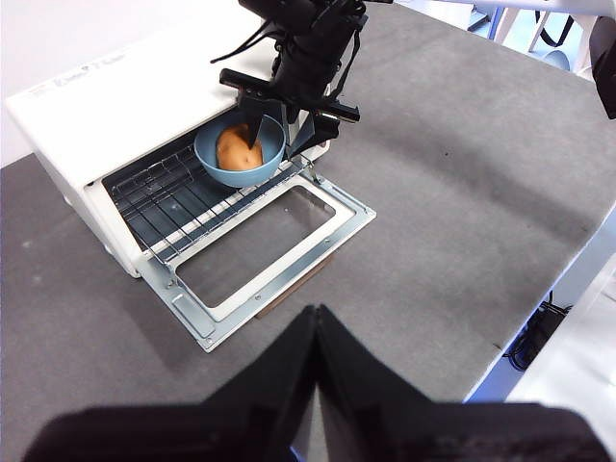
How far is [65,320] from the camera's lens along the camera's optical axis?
569mm

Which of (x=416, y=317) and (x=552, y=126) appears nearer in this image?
(x=416, y=317)

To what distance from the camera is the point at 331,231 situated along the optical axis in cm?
59.3

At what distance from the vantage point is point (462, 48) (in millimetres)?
936

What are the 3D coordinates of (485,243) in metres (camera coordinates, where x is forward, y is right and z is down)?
(0.629, 0.244, 0.016)

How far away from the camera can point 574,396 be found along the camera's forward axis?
0.487m

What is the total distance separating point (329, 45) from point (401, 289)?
0.317 meters

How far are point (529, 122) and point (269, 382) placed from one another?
832 mm

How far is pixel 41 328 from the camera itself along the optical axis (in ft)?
1.842

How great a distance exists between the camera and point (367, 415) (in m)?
0.062

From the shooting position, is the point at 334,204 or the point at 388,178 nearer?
the point at 334,204

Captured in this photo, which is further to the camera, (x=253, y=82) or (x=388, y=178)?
(x=388, y=178)

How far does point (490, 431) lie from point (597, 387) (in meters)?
0.551

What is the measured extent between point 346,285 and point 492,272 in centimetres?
19.9

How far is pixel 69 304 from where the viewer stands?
583 mm

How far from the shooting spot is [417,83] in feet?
2.846

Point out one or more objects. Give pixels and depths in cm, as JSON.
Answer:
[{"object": "table", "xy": [453, 173], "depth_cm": 71.4}, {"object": "door", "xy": [265, 251], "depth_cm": 63.0}, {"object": "rack", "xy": [178, 197], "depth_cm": 65.3}, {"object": "potato", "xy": [237, 147], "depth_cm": 58.7}]

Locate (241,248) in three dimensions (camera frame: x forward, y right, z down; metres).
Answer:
(0.633, -0.108, 0.025)
